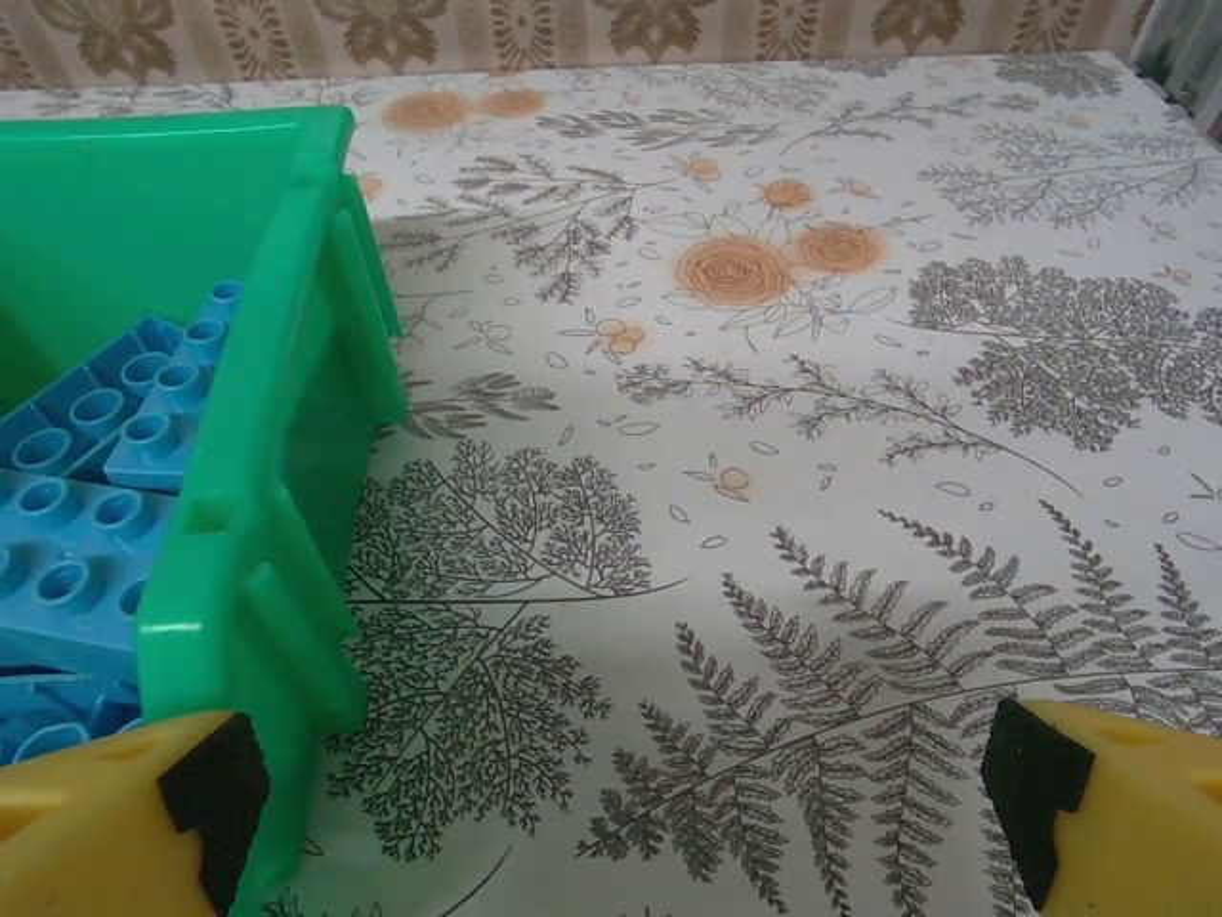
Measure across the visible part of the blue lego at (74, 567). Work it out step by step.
Physical size ≈ 3.5 cm
Endpoints: (58, 670), (88, 483)
Size in the image = √((88 − 58)² + (670 − 483)²) = 189 px
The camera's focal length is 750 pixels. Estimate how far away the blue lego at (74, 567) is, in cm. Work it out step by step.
Depth = focal length × physical size / size in the image = 750 × 3.5 / 189 = 13.9 cm
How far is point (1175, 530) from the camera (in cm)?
19.0
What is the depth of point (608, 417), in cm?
22.0
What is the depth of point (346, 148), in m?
0.172
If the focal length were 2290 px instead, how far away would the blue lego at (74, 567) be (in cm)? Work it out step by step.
Depth = focal length × physical size / size in the image = 2290 × 3.5 / 189 = 42.4 cm
